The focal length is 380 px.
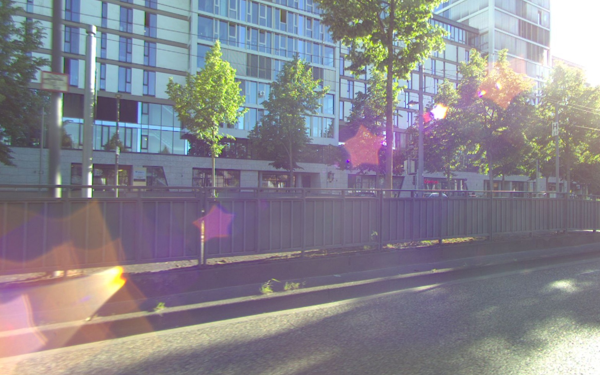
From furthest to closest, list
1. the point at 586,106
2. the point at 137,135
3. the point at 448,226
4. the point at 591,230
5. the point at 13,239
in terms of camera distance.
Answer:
1. the point at 137,135
2. the point at 586,106
3. the point at 591,230
4. the point at 448,226
5. the point at 13,239

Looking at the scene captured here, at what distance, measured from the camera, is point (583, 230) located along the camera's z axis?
31.8 ft

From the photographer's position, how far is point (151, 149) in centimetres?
3904

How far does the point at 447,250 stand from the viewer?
6.71 m

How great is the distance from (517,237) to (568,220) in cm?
234

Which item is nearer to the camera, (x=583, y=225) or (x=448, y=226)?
(x=448, y=226)

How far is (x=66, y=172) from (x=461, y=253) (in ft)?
124

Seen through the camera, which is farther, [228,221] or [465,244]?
[465,244]

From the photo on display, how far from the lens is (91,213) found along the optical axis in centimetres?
414

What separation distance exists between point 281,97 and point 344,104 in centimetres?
2300

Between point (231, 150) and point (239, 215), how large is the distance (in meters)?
39.2

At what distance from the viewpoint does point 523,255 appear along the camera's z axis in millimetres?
7188

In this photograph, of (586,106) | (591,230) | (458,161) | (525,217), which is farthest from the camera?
(458,161)

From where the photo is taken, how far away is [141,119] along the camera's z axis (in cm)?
3877

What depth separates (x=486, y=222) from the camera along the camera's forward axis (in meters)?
7.44

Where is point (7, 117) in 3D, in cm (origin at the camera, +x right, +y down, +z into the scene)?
(-1784, -414, 2329)

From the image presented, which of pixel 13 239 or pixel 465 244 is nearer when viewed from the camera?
pixel 13 239

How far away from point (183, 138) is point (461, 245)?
3759 centimetres

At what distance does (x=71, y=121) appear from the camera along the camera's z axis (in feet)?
119

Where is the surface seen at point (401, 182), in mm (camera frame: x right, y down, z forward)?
(15214, -807, 55788)

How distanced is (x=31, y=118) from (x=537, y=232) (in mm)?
28063

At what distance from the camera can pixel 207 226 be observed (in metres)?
4.73

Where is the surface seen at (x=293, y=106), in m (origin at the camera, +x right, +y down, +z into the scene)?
(-0.55, -6.47, 30.87)
